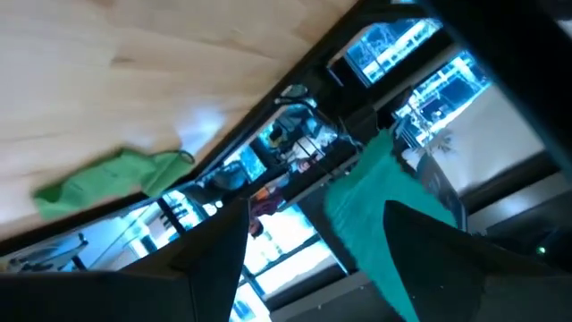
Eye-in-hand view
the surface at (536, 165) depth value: 105.3 inches
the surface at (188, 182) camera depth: 26.2 inches
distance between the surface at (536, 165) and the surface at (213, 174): 123.9 inches
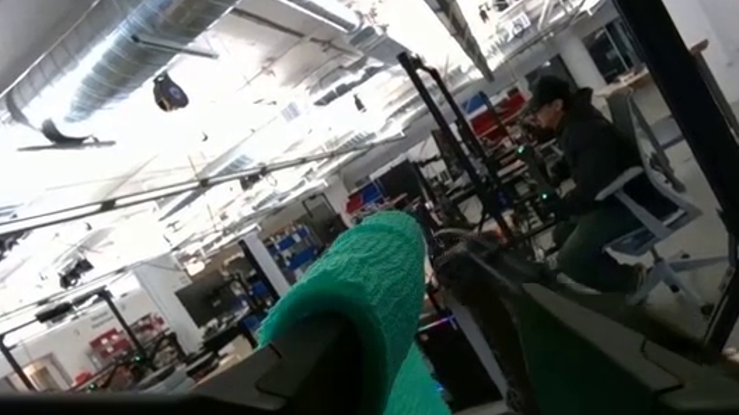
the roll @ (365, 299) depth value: 3.3 inches
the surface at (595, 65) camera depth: 194.5 inches
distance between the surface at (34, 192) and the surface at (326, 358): 169.6 inches
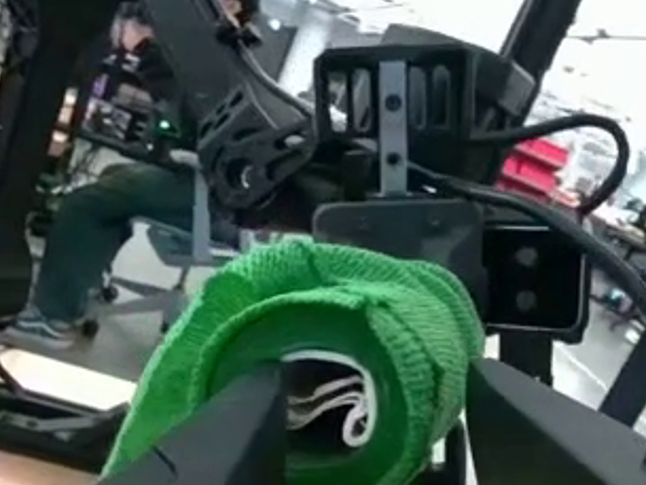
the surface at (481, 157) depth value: 10.6 inches
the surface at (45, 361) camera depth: 28.0 inches
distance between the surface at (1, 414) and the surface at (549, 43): 21.7 inches
